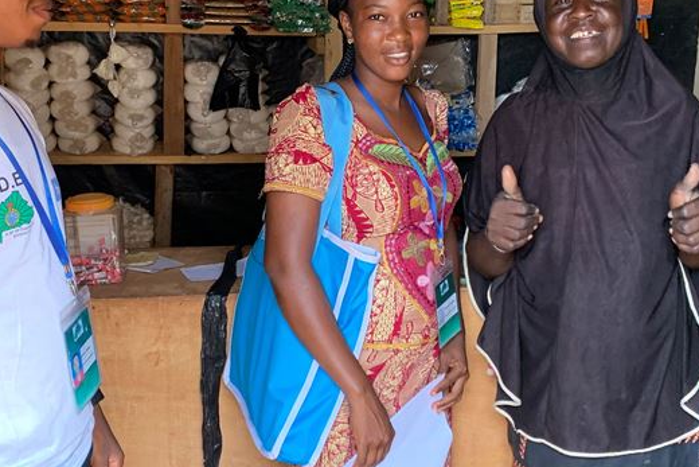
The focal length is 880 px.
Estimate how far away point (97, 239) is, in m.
2.070
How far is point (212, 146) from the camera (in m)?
3.660
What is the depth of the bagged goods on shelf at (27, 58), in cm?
344.5
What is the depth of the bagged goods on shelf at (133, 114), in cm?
359.4
